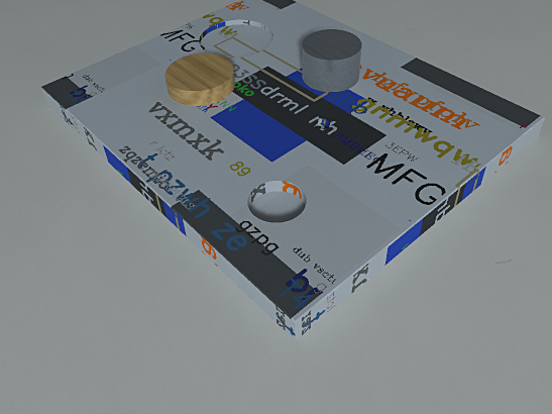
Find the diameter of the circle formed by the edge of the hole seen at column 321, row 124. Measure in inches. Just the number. 0.3
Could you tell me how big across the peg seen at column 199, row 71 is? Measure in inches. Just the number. 1.4
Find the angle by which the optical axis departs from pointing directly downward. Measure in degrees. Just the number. 44
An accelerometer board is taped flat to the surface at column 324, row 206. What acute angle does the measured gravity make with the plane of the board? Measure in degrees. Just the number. 90
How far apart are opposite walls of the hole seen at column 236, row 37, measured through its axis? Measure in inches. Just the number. 1.7
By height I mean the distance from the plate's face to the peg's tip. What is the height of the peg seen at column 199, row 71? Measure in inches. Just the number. 0.3
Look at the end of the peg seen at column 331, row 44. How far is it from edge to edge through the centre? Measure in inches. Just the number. 1.2
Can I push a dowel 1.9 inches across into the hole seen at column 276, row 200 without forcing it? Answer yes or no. No.
